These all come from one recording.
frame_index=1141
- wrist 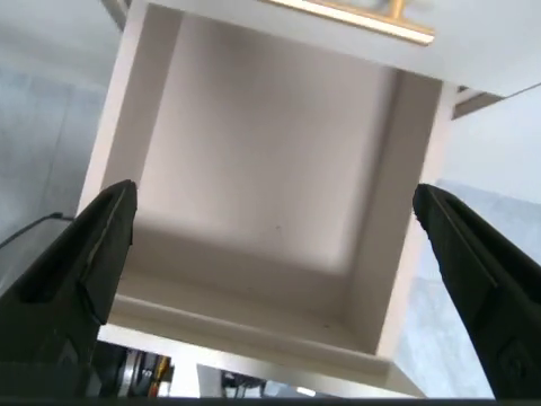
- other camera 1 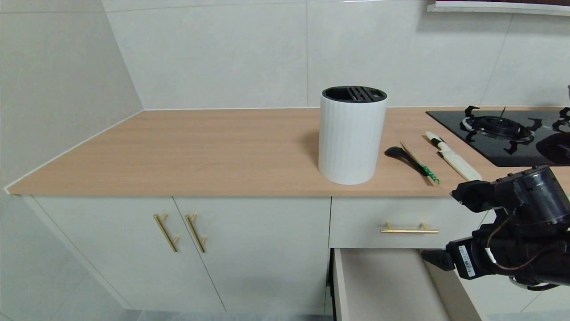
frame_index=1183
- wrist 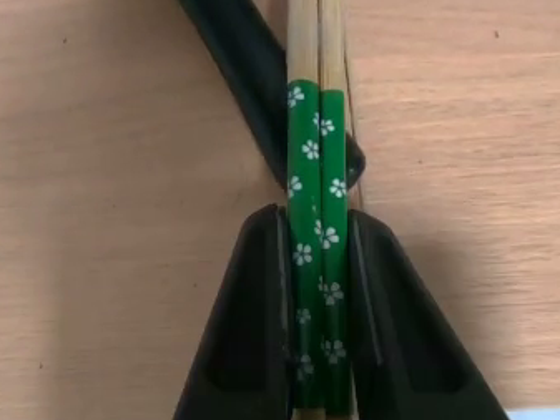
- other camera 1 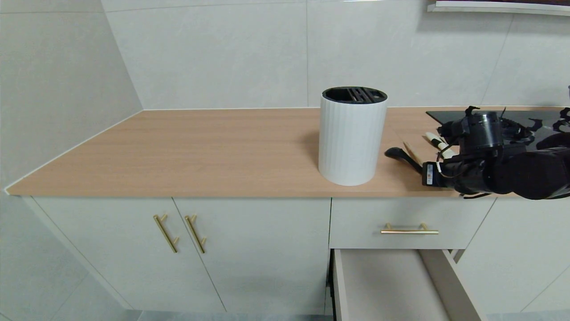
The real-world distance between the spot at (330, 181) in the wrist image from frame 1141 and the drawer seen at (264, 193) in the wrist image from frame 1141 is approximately 9.2 cm.
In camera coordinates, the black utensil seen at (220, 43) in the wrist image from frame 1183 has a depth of 15.5 cm.
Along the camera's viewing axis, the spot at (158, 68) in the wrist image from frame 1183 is 16.7 cm out.
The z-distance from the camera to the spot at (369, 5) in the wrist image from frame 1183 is 17.5 cm.
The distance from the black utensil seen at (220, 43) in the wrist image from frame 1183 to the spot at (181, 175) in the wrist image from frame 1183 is 3.8 cm.
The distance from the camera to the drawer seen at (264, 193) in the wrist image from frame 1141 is 50.6 cm.
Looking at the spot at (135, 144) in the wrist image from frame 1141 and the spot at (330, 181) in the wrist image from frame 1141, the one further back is the spot at (330, 181) in the wrist image from frame 1141.
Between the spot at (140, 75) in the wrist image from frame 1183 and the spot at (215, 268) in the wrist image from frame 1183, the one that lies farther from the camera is the spot at (140, 75) in the wrist image from frame 1183.
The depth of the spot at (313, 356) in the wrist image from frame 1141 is 36.6 cm.
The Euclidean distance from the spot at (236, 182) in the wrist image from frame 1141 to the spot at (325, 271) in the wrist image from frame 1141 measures 17.3 cm.
